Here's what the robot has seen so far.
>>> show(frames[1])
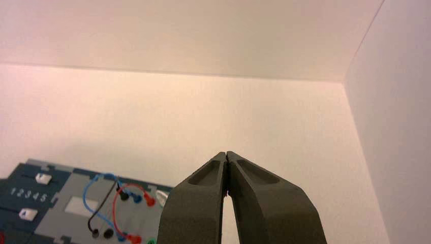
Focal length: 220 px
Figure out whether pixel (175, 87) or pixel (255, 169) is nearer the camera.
Going with pixel (255, 169).
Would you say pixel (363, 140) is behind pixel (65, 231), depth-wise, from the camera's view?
yes
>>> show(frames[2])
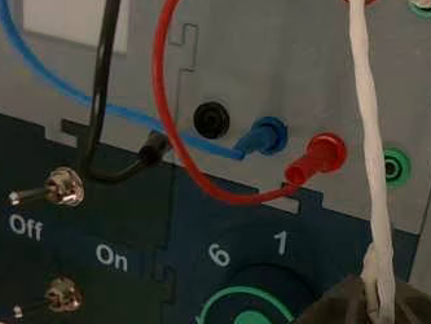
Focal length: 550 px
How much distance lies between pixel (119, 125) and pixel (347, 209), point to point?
Best guess: 98 mm.
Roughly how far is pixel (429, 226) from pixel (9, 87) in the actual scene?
Around 182 mm.
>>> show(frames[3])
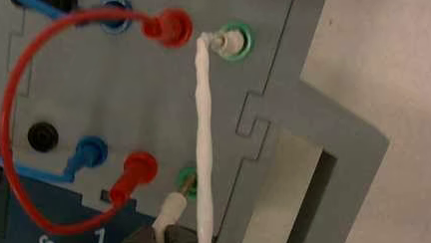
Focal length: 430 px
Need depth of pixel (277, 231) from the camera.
Estimated at 267 mm.
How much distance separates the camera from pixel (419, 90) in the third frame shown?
About 243 mm from the camera.
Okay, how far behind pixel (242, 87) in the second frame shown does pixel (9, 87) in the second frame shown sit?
Pixel (9, 87) in the second frame shown is farther by 54 mm.
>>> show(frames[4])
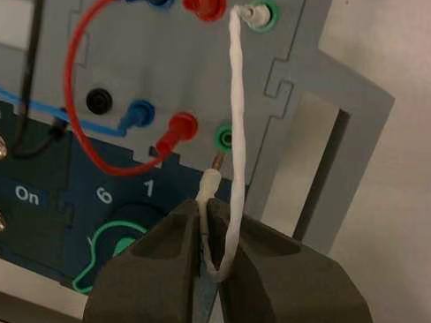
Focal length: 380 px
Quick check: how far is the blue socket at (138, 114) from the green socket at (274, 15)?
Roughly 75 mm.
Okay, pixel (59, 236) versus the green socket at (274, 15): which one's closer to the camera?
The green socket at (274, 15), I think.
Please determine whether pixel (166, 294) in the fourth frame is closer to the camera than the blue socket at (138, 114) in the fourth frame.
yes
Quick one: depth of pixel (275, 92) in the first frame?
612 mm.
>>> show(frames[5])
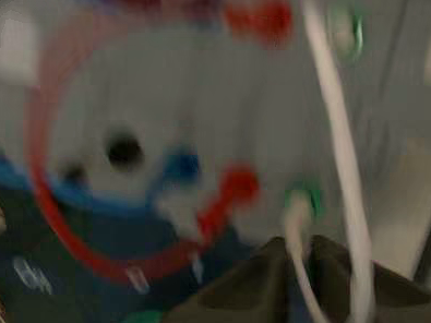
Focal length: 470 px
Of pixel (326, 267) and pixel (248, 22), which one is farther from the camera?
Pixel (248, 22).
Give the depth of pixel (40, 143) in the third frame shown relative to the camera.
About 177 mm.
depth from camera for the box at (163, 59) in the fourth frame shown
174 mm from the camera.
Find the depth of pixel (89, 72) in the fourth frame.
Approximately 184 mm.
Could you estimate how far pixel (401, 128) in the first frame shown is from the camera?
The camera is 394 mm from pixel (401, 128) in the first frame shown.
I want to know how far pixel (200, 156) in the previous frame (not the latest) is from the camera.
The depth is 189 mm.
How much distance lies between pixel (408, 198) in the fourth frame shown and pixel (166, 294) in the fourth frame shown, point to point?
It comes to 238 mm.
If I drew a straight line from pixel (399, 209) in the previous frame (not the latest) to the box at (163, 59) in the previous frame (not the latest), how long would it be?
Looks like 195 mm.
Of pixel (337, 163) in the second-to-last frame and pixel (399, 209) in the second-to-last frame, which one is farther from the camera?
Pixel (399, 209) in the second-to-last frame is further away.
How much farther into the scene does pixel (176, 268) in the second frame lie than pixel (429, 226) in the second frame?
Around 59 mm deeper.
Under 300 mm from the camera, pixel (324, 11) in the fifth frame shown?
yes
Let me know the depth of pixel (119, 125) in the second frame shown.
Estimated at 234 mm.
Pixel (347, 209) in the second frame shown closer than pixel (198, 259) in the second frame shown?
yes
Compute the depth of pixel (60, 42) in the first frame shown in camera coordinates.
The depth is 633 mm.
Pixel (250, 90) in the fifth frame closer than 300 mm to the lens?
yes
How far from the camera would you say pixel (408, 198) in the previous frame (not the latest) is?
It's 266 mm away.
